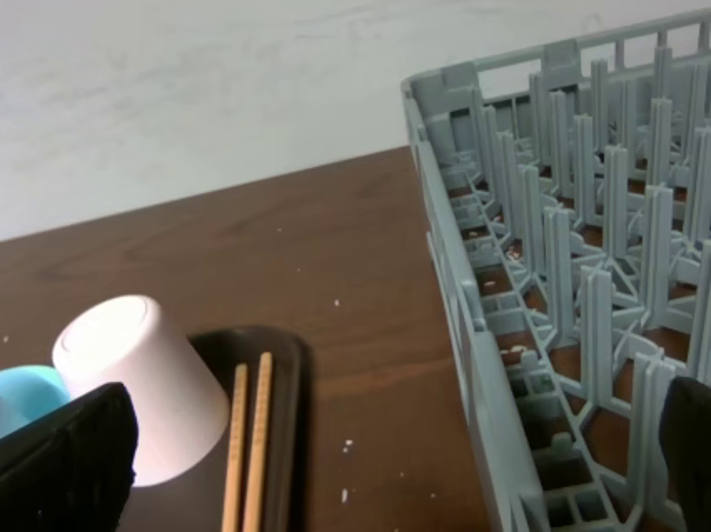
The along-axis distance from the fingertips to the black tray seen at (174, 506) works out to 12.0 centimeters.
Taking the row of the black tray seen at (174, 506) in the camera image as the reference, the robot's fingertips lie above it.
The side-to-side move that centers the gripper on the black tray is 11.0 centimeters left.
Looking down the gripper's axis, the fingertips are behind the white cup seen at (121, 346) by 14.6 centimeters.
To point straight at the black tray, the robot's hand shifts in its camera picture down.
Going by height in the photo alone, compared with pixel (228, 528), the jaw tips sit higher.
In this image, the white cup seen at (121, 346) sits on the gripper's left.
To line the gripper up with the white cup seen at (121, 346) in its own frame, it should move 13.2 centimeters left and 9.2 centimeters down.
